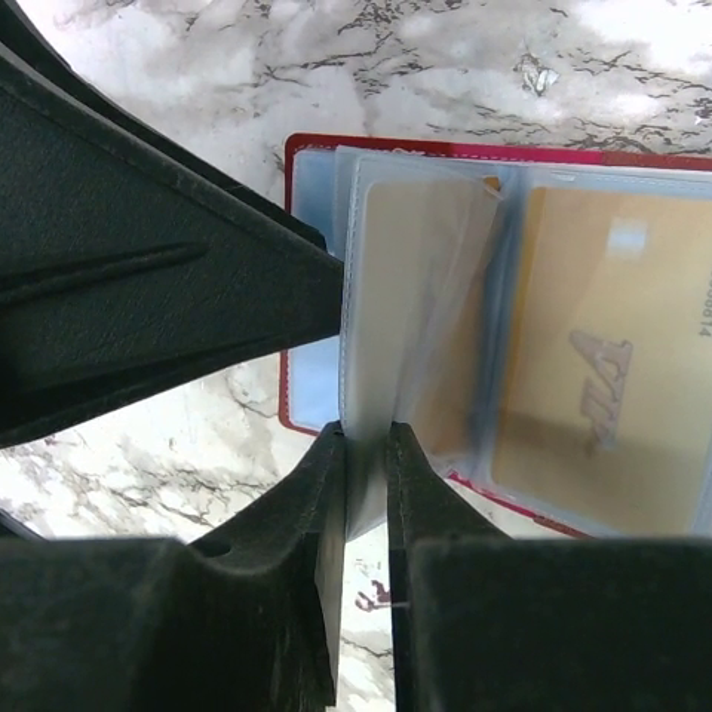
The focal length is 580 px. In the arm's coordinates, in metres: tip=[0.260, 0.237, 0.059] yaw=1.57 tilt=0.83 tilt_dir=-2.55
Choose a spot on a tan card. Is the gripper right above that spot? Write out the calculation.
Tan card: pixel (634, 281)
Where the gripper would land: (373, 436)
Offset right in the picture: about 0.056 m
Offset up in the picture: about 0.039 m
Picture right, in the arm's axes = (cos(yaw), sin(yaw)) = (cos(1.57), sin(1.57)) = (0.001, 1.000)
Picture up, in the arm's axes = (-sin(yaw), cos(yaw)) = (-1.000, 0.001)
Move = offset right * picture right + offset up * picture up = 0.056 * (0.001, 1.000) + 0.039 * (-1.000, 0.001) = (-0.039, 0.056) m
New position = tip + move = (0.260, 0.237) + (-0.039, 0.056) = (0.221, 0.293) m
Distance to move = sqrt((-0.039)^2 + 0.056^2) = 0.068 m
Lined up (within 0.02 m)? 0.068 >= 0.02, so no
